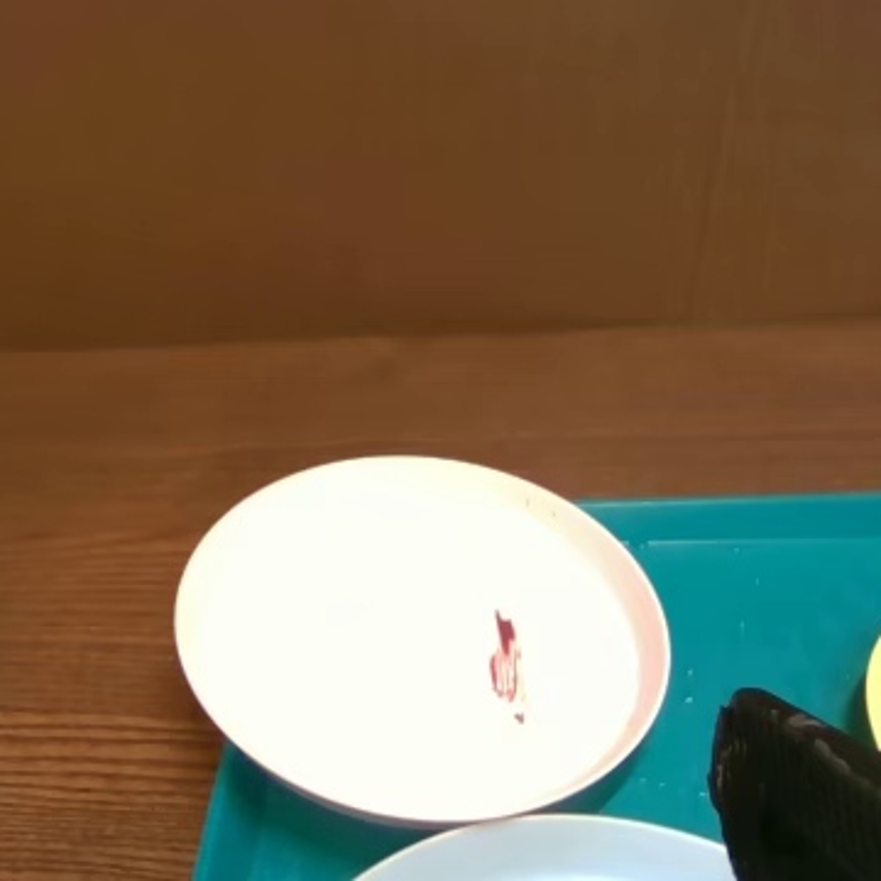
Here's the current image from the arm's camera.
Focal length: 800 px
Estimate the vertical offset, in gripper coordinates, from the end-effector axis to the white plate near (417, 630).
13.7 centimetres down
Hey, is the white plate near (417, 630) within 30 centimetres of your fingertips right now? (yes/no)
yes
